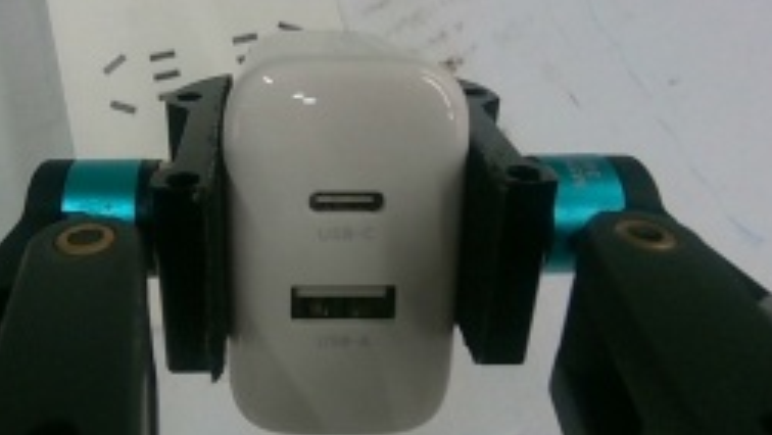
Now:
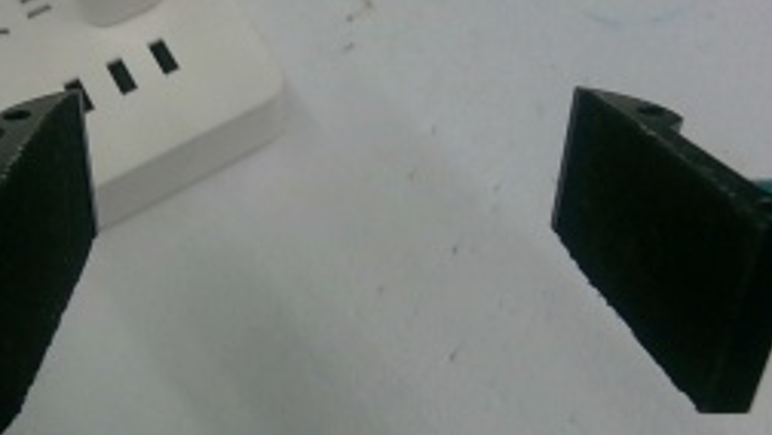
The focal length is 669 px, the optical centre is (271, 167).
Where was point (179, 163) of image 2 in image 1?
hidden
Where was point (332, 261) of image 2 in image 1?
hidden
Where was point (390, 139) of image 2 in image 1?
hidden
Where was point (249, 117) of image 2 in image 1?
hidden
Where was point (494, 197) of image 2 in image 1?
hidden
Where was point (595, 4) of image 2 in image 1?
[744, 210]
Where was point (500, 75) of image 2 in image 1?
hidden
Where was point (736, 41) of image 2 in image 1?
out of view
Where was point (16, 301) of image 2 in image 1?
on the gripper
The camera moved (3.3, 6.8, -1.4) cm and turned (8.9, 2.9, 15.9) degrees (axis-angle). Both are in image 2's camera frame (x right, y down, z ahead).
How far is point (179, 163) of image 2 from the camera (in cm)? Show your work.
In image 1: hidden, so can't triangulate
Depth by eye: about 20.0 cm
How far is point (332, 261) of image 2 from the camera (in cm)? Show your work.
In image 1: hidden, so can't triangulate
Depth by eye: about 20.8 cm
